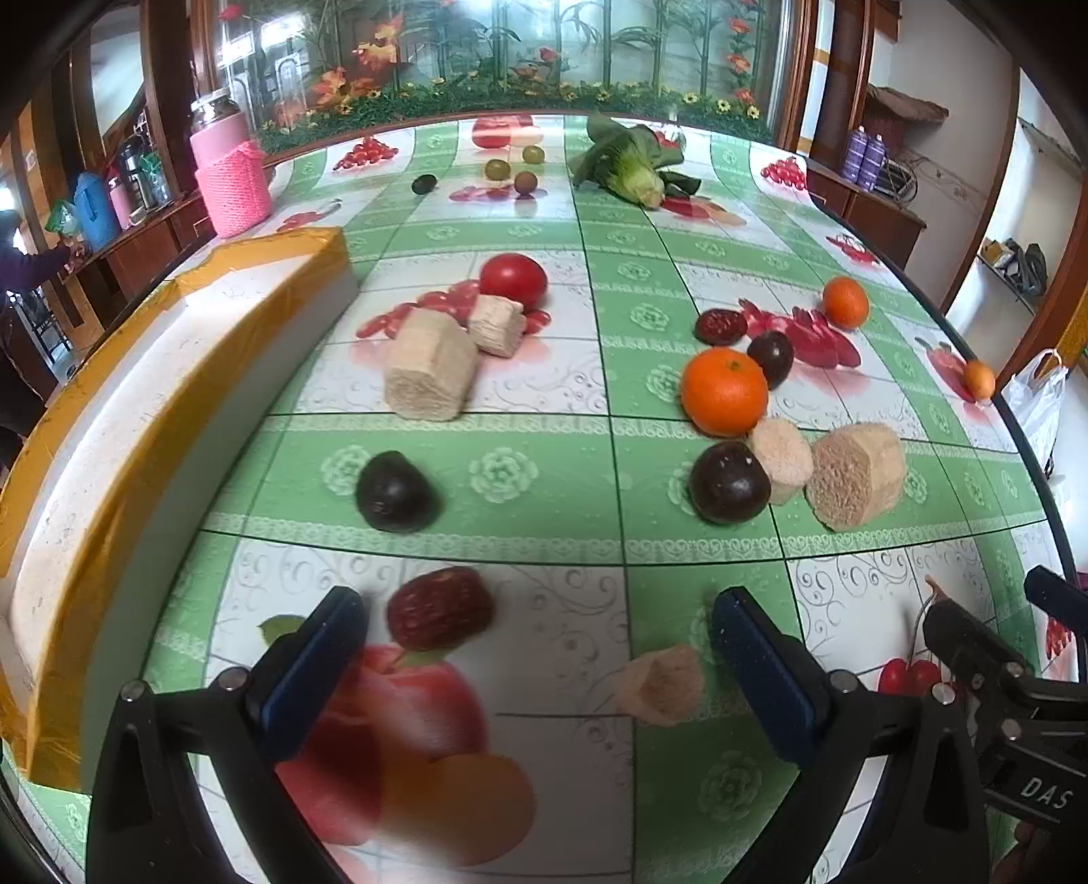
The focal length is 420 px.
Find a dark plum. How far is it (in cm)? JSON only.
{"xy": [394, 491], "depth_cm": 11.7}
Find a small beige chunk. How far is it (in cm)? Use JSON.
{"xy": [663, 684], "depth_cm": 10.0}
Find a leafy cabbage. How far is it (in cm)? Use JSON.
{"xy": [630, 166], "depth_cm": 28.2}
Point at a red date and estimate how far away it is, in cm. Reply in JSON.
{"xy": [440, 607], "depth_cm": 10.0}
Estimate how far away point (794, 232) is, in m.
0.310
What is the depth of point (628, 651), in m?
0.106
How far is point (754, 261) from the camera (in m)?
0.251
